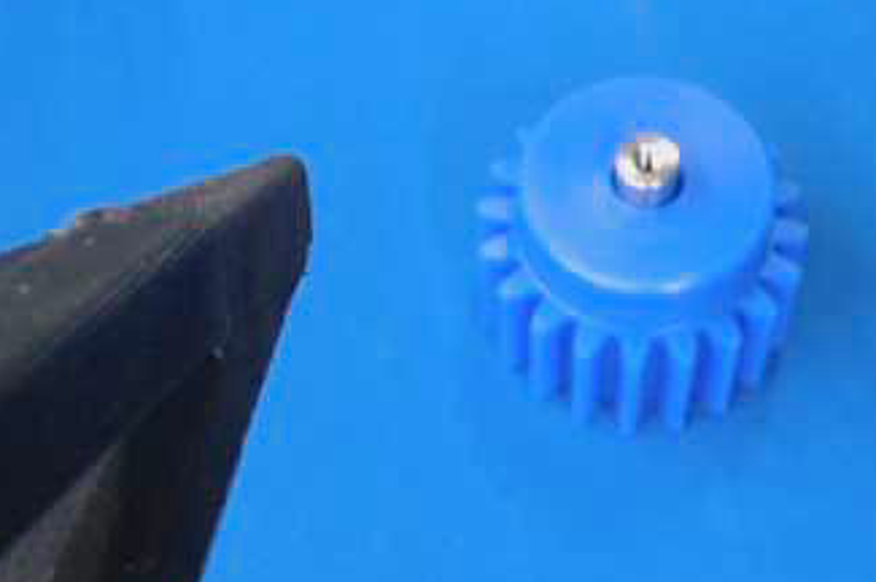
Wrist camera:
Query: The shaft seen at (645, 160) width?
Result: The shaft seen at (645, 160): about 1.3 centimeters.
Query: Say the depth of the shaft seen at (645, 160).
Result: 33.1 centimeters or so.
